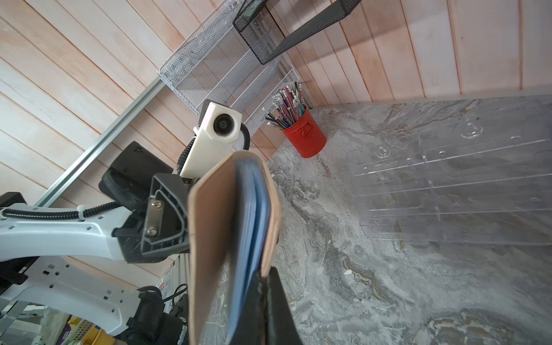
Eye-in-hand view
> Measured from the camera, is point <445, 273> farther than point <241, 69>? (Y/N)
N
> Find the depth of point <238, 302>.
87mm
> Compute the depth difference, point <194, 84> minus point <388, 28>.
183mm
